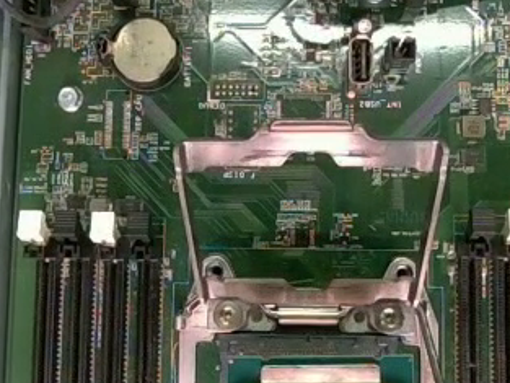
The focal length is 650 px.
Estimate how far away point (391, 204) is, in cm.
19.3
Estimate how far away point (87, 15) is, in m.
0.20
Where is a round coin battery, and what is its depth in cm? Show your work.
Location: (149, 52)
Endpoints: (126, 26), (166, 86)
Size in pixels = sqrt((166 - 126)^2 + (86 - 26)^2) = 72 px
Real size ≈ 2.2 cm
Distance = focal length * real size / size in pixels = 650 * 2.2 / 72 = 19.9 cm
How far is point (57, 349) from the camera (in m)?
0.19
